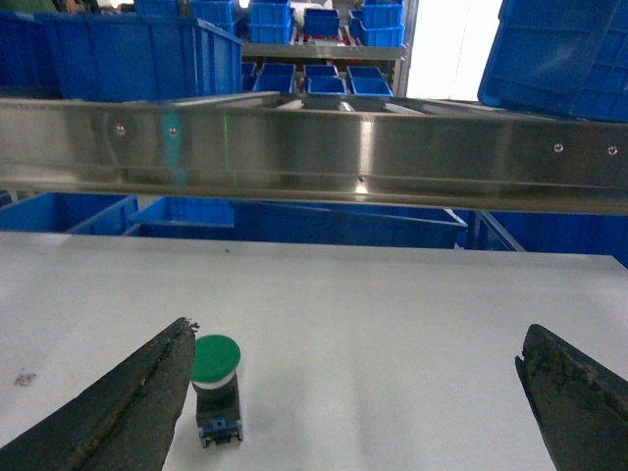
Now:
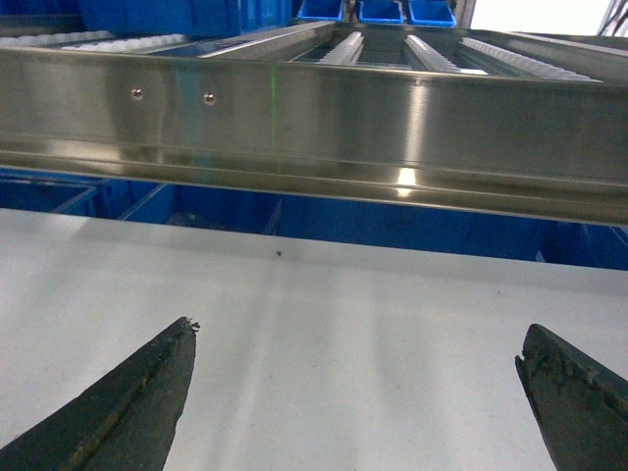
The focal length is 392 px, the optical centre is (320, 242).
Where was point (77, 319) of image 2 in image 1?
[64, 299]
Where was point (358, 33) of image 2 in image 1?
[299, 101]
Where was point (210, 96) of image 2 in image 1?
[173, 129]
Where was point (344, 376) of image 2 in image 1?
[274, 321]
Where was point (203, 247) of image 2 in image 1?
[166, 250]
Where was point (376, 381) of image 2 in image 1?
[297, 323]
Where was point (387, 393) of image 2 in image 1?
[304, 330]
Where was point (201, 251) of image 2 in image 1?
[165, 252]
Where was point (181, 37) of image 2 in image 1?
[146, 103]
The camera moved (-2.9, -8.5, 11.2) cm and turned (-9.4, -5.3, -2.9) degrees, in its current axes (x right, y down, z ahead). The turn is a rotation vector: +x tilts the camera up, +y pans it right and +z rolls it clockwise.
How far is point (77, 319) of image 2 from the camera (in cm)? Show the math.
Match in image 1: (64, 299)
Lens distortion: small
Without the rotation = (64, 299) rotated by (9.4, 5.3, 2.9) degrees = (114, 222)
Disparity in y = 222 - 319 = -97 px
Pixels from centre = 222 - 242 = -20 px
Depth = (focal length × move down - pixels from centre × move ahead) / disparity = (392 × (-8.5) - (-20) × 11.2) / (-97) = (-3332 - (-224)) / (-97) = -3108 / (-97) = 32.0 cm
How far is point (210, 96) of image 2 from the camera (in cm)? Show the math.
Match in image 1: (173, 129)
Lens distortion: small
Without the rotation = (173, 129) rotated by (9.4, 5.3, 2.9) degrees = (213, 53)
Disparity in y = 53 - 96 = -43 px
Pixels from centre = 53 - 242 = -189 px
Depth = (focal length × move down - pixels from centre × move ahead) / disparity = (392 × (-8.5) - (-189) × 11.2) / (-43) = (-3332 - (-2116.8)) / (-43) = -1215.2 / (-43) = 28.3 cm
